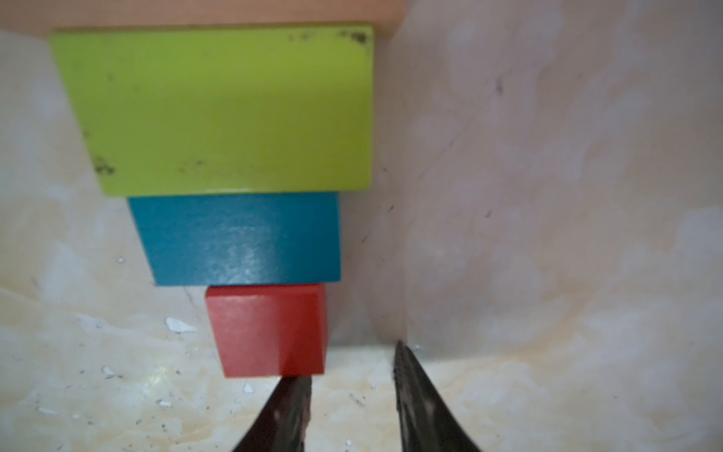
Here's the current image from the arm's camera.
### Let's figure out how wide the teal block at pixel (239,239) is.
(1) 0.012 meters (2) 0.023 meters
2

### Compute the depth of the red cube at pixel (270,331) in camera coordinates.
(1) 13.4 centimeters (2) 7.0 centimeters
2

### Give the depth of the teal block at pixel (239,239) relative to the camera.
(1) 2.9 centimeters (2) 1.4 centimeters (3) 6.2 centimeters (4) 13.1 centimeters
3

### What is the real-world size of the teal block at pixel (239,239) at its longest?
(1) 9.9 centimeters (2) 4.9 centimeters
2

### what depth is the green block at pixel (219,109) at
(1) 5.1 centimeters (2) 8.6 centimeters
1

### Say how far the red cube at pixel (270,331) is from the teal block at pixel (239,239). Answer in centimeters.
2.6 centimeters.

